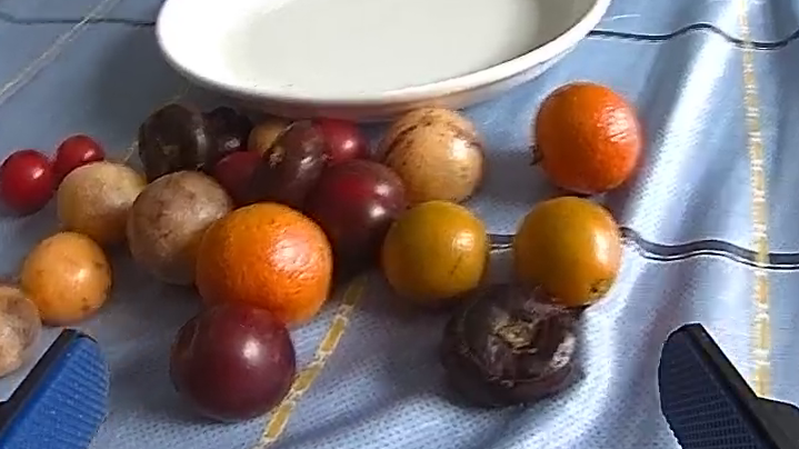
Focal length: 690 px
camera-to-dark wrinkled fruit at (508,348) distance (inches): 8
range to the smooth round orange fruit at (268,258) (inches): 9
